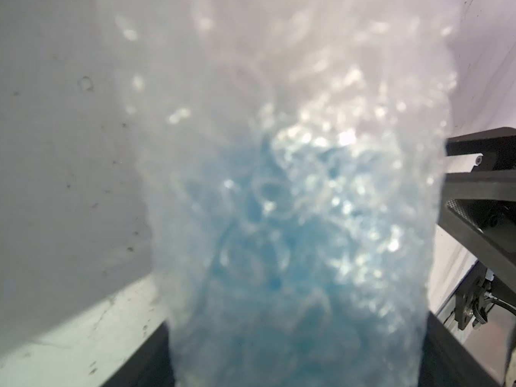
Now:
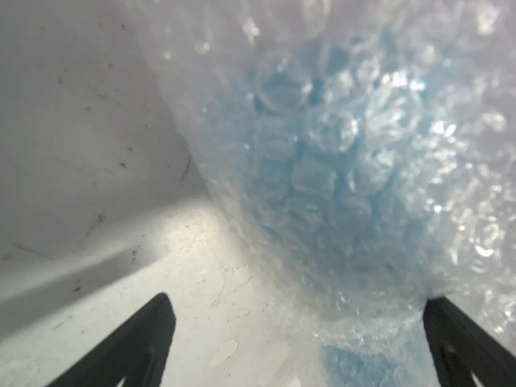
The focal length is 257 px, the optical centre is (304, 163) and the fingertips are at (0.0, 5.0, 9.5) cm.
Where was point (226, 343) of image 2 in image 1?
out of view
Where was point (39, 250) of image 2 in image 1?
[55, 341]
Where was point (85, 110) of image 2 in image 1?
[91, 207]
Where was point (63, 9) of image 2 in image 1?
[68, 121]
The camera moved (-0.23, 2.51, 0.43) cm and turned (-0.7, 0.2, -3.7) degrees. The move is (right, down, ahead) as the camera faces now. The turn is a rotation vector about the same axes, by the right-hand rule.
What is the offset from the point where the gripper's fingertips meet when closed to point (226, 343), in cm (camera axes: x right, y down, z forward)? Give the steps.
Same point in image 1: out of view, so can't triangulate
Depth ≈ 14.3 cm
Right of the camera ≈ -4.3 cm
Down from the camera ≈ 9.4 cm
Offset = (right, down, depth) - fingertips = (-4.3, 9.4, 14.3) - (0.0, 5.0, 9.5) = (-4.3, 4.4, 4.8) cm
Would closing now pinch that exact spot? no
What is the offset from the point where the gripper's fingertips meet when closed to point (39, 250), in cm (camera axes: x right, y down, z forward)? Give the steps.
Same point in image 1: (55, 341)
Lens distortion: small, but non-square pixels can throw off triangulation
Depth ≈ 8.8 cm
Right of the camera ≈ -9.2 cm
Down from the camera ≈ 2.8 cm
Offset = (right, down, depth) - fingertips = (-9.2, 2.8, 8.8) - (0.0, 5.0, 9.5) = (-9.2, -2.2, -0.7) cm
Would closing now pinch that exact spot? no
